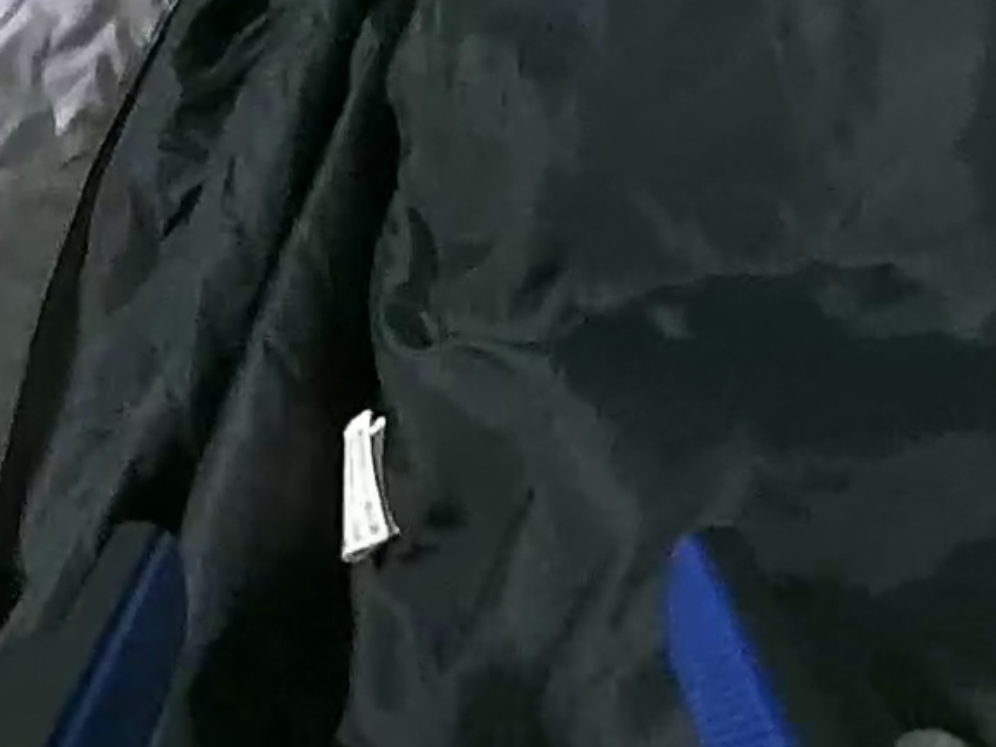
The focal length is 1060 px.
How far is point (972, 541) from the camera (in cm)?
12.8
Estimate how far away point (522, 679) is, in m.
0.15
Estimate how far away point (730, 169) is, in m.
0.20
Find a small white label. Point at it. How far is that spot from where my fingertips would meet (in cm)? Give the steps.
Where the fingertips would meet: pixel (441, 574), depth ≈ 12.9 cm
Small white label: pixel (365, 486), depth ≈ 21.6 cm
Forward = object depth − fingertip depth = 21.6 − 12.9 = 8.7 cm
Right of the fingertips ≈ -1.5 cm
Down from the fingertips ≈ 0.6 cm
Total distance = √(forward² + right² + down²) = √(8.7² + (-1.5)² + 0.6²) = 8.8 cm
